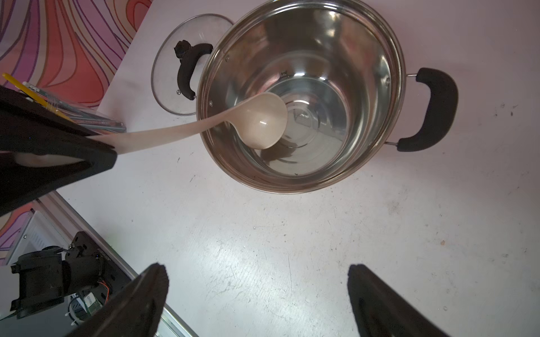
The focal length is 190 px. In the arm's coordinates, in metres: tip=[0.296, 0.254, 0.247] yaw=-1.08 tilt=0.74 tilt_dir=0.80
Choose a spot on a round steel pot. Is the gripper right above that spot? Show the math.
Round steel pot: at (315, 52)
Going straight down, the gripper lands at: (299, 235)
Gap right in the image: about 0.044 m
Gap up in the image: about 0.275 m
Image right, in the arm's axes = (cos(yaw), sin(yaw)) = (cos(-1.08), sin(-1.08)) = (0.471, -0.882)
Image up, in the arm's axes = (-sin(yaw), cos(yaw)) = (0.882, 0.471)
Move = gap right * image right + gap up * image up = 0.044 * (0.471, -0.882) + 0.275 * (0.882, 0.471) = (0.263, 0.091) m
New position = tip + move = (0.296, 0.254) + (0.263, 0.091) = (0.559, 0.345) m
Distance to move = sqrt(0.263^2 + 0.091^2) = 0.278 m
Lined up (within 0.02 m)? 0.278 >= 0.02, so no
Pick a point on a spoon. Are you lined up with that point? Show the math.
Spoon: at (257, 118)
Going straight down, the gripper lands at: (299, 235)
Gap right in the image: about -0.054 m
Gap up in the image: about 0.171 m
Image right, in the arm's axes = (cos(yaw), sin(yaw)) = (cos(-1.08), sin(-1.08)) = (0.471, -0.882)
Image up, in the arm's axes = (-sin(yaw), cos(yaw)) = (0.882, 0.471)
Move = gap right * image right + gap up * image up = -0.054 * (0.471, -0.882) + 0.171 * (0.882, 0.471) = (0.125, 0.128) m
New position = tip + move = (0.296, 0.254) + (0.125, 0.128) = (0.421, 0.382) m
Distance to move = sqrt(0.125^2 + 0.128^2) = 0.179 m
Lined up (within 0.02 m)? 0.179 >= 0.02, so no
